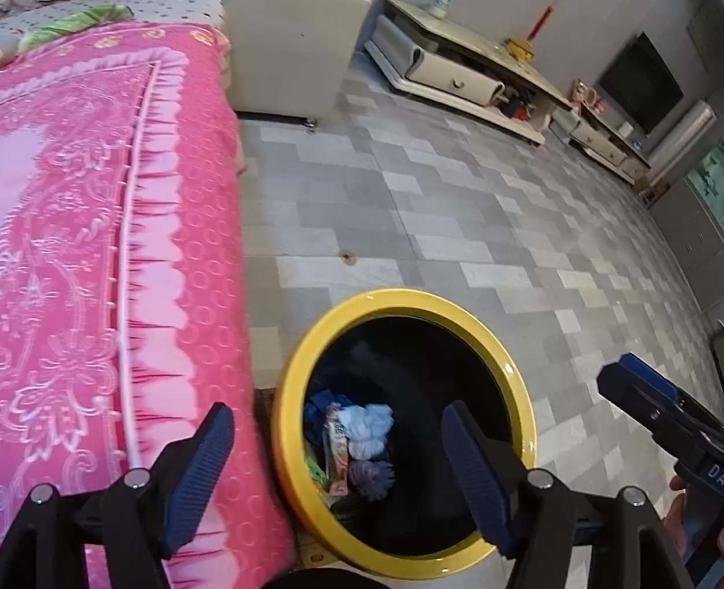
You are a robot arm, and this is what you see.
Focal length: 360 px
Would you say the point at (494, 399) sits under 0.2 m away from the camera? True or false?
false
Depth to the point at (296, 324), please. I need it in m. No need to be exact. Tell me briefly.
Looks like 0.81 m.
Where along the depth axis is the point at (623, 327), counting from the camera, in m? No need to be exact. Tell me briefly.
I'd estimate 1.47 m.
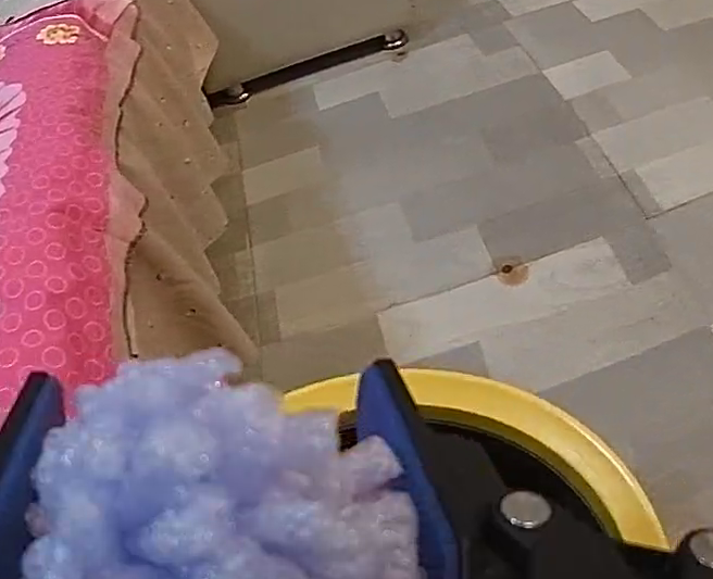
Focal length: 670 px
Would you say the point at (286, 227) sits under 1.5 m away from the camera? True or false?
true
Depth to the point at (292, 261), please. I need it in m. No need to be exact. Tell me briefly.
Looks like 1.05 m.
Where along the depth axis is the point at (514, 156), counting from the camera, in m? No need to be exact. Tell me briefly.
I'd estimate 1.07 m.
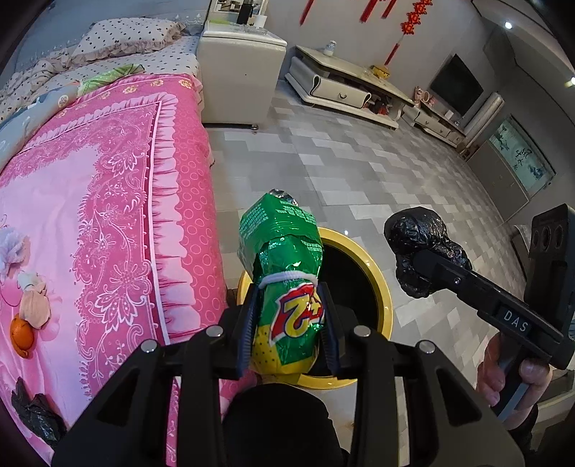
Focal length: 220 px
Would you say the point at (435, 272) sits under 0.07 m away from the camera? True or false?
false
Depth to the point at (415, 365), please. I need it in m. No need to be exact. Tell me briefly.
Looks like 0.06 m.
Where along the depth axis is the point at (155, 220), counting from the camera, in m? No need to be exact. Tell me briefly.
I'd estimate 0.26 m.
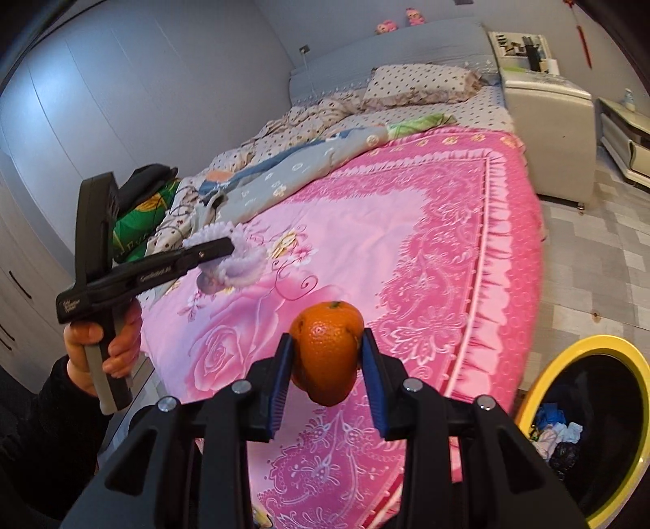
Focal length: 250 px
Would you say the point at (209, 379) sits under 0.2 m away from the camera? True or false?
false
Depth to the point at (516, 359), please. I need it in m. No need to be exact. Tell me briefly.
Looks like 0.20 m.
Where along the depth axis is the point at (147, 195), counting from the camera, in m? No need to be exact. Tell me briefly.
I'd estimate 1.10 m.
